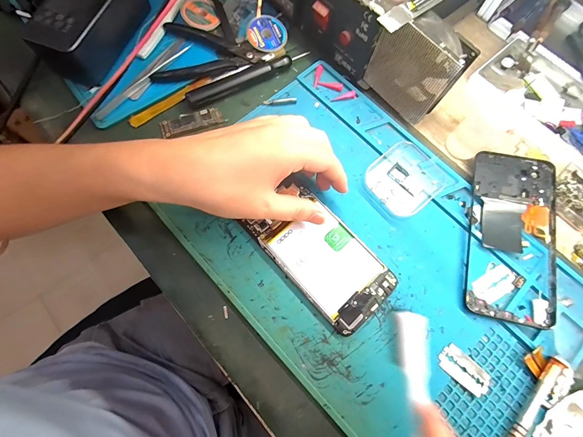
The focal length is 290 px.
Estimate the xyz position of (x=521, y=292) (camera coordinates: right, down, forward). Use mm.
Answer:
(210, 67, 263)

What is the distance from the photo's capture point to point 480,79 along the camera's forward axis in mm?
334

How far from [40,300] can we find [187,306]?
1.083 m

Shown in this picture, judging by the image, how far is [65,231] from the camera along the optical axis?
0.943m

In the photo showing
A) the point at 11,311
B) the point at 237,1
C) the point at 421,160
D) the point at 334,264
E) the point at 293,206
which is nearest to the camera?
the point at 293,206

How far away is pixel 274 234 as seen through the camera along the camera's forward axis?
26.4 cm

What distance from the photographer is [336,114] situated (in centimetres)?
31.6

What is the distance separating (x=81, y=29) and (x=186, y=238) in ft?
0.701

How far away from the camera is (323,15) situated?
0.289 meters

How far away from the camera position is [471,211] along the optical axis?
0.287 meters

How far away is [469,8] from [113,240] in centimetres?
113.4

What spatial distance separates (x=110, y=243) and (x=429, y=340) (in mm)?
1085

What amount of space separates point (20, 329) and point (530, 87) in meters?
1.445

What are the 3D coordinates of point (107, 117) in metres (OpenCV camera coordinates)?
(-0.191, -0.105, 0.300)

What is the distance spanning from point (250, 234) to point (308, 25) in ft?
0.808

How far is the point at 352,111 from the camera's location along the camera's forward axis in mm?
313

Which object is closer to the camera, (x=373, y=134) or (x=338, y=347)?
(x=338, y=347)

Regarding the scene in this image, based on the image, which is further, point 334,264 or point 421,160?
point 421,160

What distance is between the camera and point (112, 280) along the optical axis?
106.5 centimetres

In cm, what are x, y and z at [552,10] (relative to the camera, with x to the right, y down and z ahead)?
(33.6, -26.8, 37.0)

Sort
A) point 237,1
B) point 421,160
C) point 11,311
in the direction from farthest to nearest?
point 11,311 → point 237,1 → point 421,160

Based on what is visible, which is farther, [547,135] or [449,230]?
[547,135]

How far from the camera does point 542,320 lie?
25.2cm
